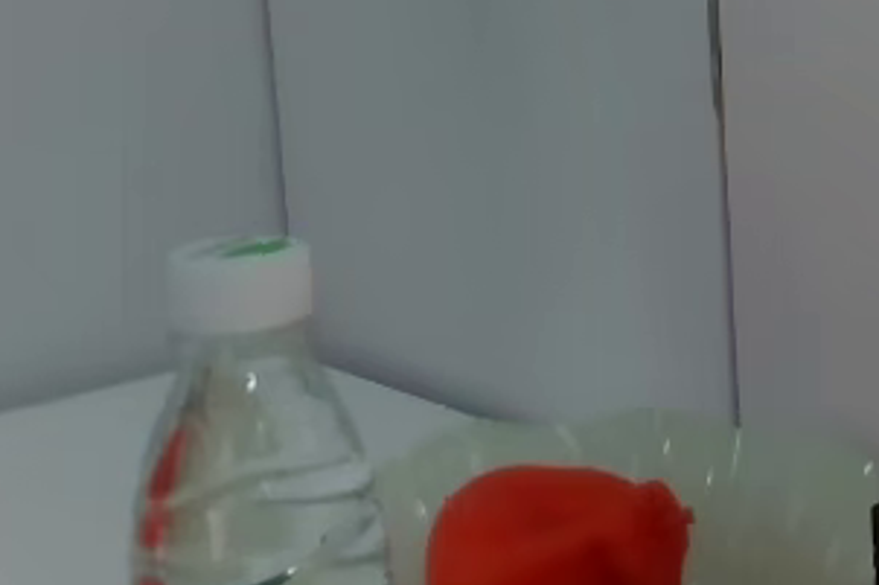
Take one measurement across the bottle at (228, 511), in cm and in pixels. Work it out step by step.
Real size ≈ 5.6 cm
Edge pixels: (134, 515), (378, 507)
Apparent size = √((378 − 134)² + (515 − 507)²) = 244 px
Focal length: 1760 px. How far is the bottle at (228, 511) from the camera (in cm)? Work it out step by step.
Depth = focal length × real size / apparent size = 1760 × 5.6 / 244 = 40.4 cm
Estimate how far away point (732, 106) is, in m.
0.687
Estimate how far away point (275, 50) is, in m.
0.992
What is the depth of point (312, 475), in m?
0.409
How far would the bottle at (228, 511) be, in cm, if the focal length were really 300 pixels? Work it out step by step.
Depth = focal length × real size / apparent size = 300 × 5.6 / 244 = 6.9 cm
